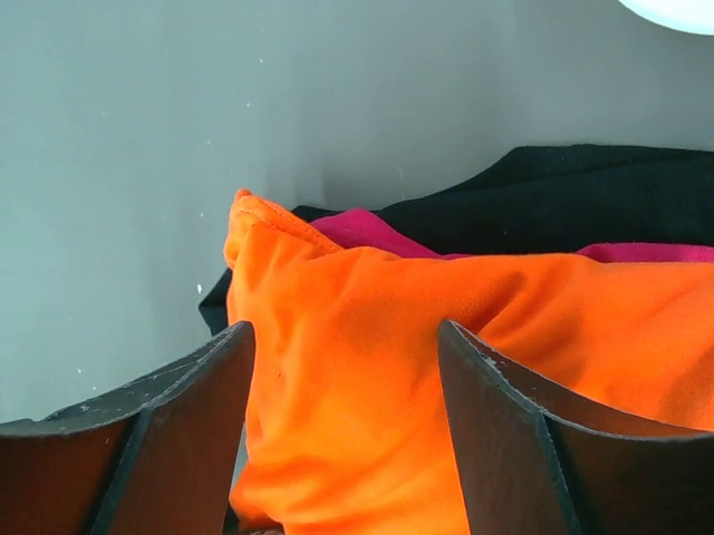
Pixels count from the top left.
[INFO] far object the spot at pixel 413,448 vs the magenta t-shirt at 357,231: the magenta t-shirt at 357,231
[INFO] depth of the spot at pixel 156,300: 33 cm
